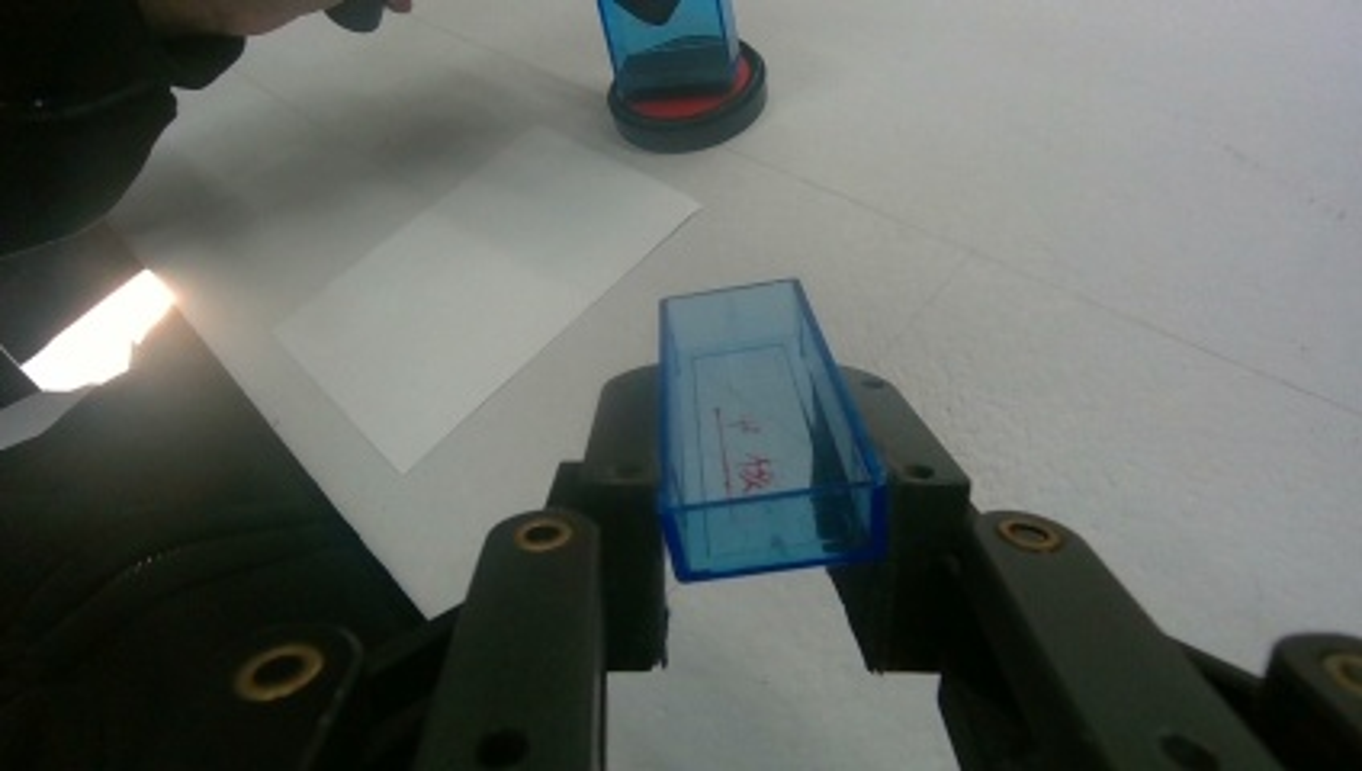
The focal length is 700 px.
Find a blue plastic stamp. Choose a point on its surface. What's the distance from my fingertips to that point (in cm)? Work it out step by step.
Where the fingertips would meet: at (735, 425), depth ≈ 11.2 cm
Blue plastic stamp: at (772, 473), depth ≈ 8.1 cm
Forward = object depth - fingertip depth = 8.1 - 11.2 = -3.1 cm
Right of the fingertips ≈ 0.2 cm
Down from the fingertips ≈ 0.4 cm
Straight-line distance = √(forward² + right² + down²) = √((-3.1)² + 0.2² + 0.4²) = 3.1 cm
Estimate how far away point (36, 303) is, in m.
0.328
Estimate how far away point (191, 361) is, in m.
0.278
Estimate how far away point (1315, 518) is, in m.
0.167
